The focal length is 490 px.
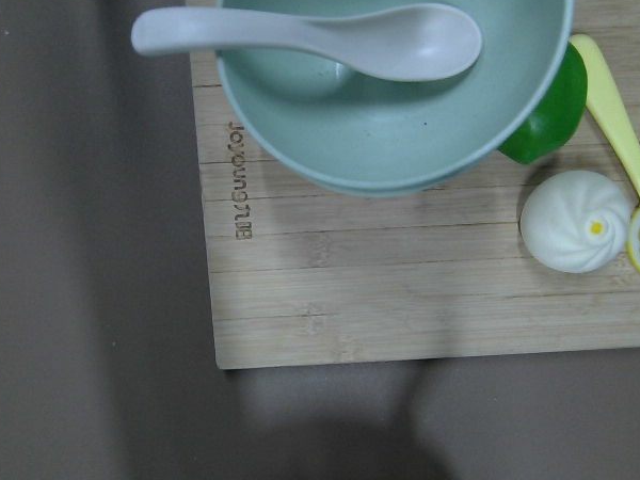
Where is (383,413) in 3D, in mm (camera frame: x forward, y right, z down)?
(329, 42, 116)

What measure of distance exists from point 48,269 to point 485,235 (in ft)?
0.915

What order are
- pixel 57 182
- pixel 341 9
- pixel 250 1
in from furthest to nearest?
pixel 57 182, pixel 341 9, pixel 250 1

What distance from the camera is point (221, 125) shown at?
0.965 feet

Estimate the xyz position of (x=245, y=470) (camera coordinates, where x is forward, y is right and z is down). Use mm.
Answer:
(336, -50, 157)

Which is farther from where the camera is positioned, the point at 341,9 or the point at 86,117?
the point at 86,117

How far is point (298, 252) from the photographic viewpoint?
0.305 m

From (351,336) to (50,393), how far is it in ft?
0.672

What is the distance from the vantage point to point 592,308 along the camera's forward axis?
31.2 centimetres

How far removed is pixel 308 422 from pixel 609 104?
10.79 inches

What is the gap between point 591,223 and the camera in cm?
26.8

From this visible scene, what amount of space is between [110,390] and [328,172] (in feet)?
0.757

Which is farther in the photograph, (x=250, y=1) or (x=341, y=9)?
(x=341, y=9)

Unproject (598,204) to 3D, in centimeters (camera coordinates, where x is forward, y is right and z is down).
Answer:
(27.0, 15.4, -2.0)

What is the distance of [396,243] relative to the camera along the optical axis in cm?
30.5

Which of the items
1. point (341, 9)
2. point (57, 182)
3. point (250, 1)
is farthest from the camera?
point (57, 182)

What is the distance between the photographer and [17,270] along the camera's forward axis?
0.320 metres

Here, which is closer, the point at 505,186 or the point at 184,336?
the point at 505,186

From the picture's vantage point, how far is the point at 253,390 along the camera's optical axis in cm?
32.8

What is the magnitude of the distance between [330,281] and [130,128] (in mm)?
156

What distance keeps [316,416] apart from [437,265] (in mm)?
130

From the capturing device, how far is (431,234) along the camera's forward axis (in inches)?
11.98

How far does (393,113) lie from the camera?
238mm
